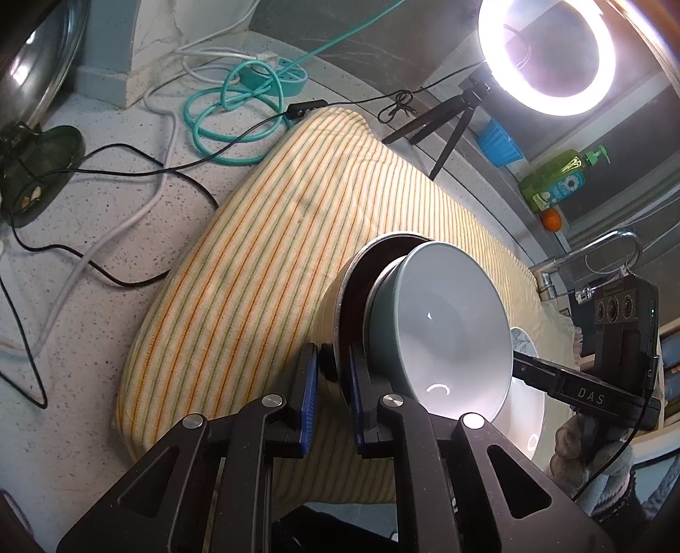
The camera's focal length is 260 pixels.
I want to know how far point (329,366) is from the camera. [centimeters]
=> 12 centimeters or so.
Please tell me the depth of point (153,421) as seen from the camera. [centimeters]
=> It's about 12 centimeters away.
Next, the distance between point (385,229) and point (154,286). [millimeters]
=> Close to 225 millimeters.
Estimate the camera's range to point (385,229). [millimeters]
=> Roughly 267 millimeters from the viewpoint.
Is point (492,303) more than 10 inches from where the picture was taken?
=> No
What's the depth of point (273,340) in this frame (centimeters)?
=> Depth: 18 centimeters.
